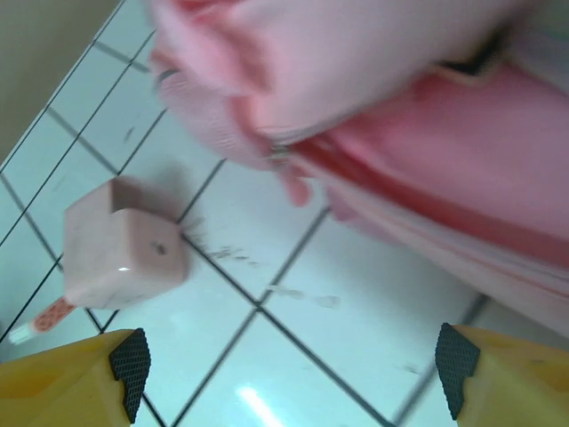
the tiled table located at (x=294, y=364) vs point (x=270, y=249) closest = tiled table located at (x=294, y=364)
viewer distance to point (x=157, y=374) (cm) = 23.7
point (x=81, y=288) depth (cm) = 22.2
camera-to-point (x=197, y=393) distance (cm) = 22.1
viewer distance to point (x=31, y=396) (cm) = 6.5
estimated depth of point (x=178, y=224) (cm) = 27.3
